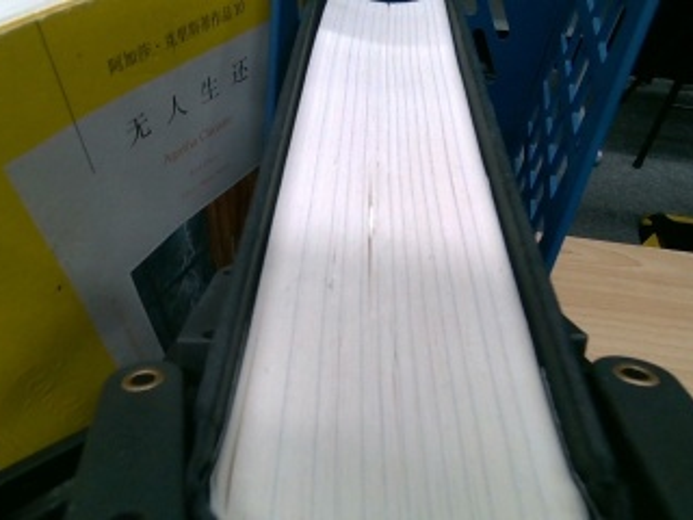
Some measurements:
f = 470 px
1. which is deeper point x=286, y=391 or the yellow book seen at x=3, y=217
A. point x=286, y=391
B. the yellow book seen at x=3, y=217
B.
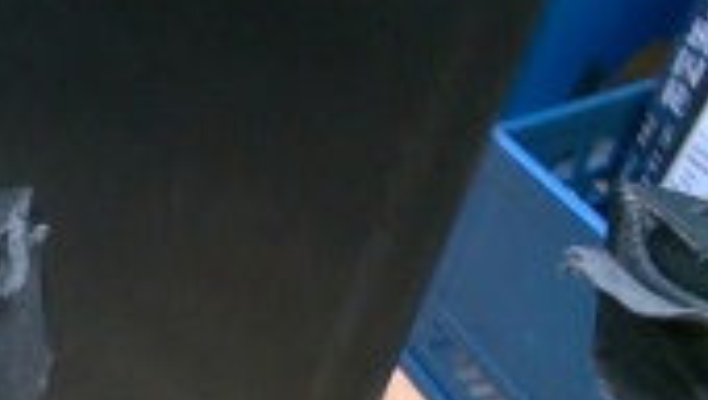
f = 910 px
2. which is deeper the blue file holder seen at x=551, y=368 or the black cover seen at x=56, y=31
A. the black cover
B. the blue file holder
B.
